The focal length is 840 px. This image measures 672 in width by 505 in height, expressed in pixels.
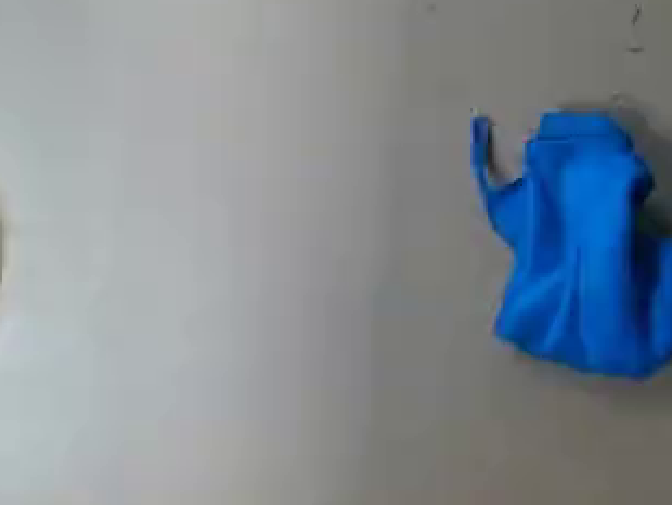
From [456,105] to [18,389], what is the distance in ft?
1.144

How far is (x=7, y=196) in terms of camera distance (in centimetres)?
57.1

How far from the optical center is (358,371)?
0.542 meters

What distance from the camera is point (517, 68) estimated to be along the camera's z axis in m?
0.510

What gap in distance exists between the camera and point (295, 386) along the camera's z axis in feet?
1.806

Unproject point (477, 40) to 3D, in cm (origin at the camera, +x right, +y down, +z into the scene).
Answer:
(8.5, -12.5, 51.2)

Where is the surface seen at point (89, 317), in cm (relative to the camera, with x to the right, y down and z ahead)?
(-16.2, 4.5, 57.0)

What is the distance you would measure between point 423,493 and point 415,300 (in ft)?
0.426

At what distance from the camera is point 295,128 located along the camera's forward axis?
0.535 meters

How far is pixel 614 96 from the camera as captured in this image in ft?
1.647

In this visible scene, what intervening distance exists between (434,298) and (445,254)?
2.8cm

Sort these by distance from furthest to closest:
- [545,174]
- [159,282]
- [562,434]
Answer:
[159,282]
[562,434]
[545,174]

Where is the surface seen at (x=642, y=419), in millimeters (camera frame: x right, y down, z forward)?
(196, 106, 514)

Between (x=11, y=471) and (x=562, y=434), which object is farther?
(x=11, y=471)

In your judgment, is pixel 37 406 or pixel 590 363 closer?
pixel 590 363

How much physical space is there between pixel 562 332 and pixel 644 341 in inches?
1.92

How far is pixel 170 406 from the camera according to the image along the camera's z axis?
1.858ft

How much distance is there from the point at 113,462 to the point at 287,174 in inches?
9.13

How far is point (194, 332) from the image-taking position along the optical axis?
1.833 ft

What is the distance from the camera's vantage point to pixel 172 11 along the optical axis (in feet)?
1.776

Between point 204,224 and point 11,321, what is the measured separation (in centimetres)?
15.1

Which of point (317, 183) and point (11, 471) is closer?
point (317, 183)

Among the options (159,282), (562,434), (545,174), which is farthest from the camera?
(159,282)
